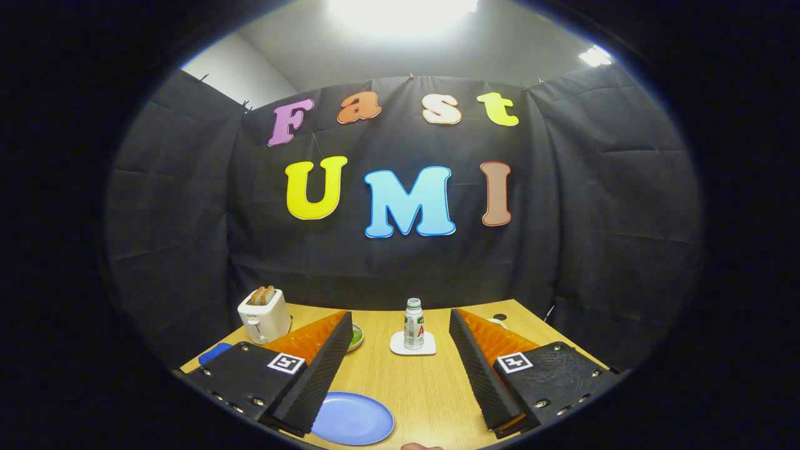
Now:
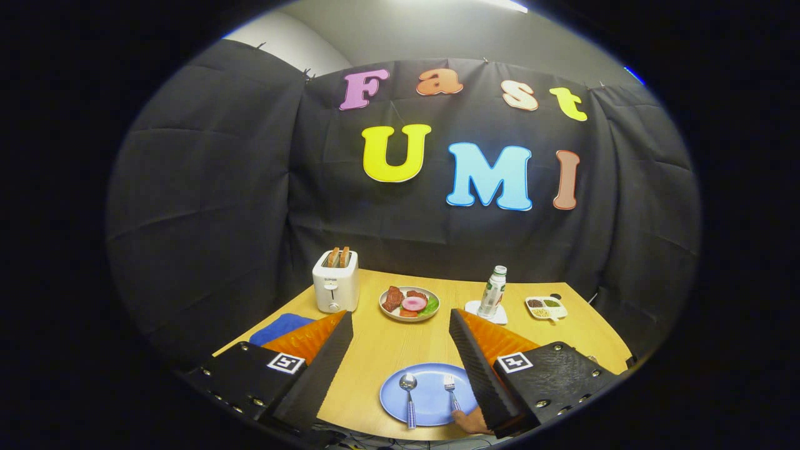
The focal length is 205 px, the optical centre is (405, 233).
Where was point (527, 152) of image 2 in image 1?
[447, 171]
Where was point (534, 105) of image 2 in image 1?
[457, 117]
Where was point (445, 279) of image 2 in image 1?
[376, 310]
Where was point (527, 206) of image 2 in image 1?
[451, 229]
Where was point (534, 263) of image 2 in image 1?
[470, 285]
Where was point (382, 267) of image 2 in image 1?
[316, 302]
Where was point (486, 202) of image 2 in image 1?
[405, 231]
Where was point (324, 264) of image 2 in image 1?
[248, 302]
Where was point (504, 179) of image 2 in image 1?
[422, 203]
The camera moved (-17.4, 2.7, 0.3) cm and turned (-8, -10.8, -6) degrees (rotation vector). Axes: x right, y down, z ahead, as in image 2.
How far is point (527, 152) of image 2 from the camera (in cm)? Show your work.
Match in image 1: (447, 171)
Lens distortion: too large to triangulate
Depth by eye ~ 72.5 cm
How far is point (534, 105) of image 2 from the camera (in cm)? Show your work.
Match in image 1: (457, 117)
Lens distortion: too large to triangulate
Depth by eye ~ 66.0 cm
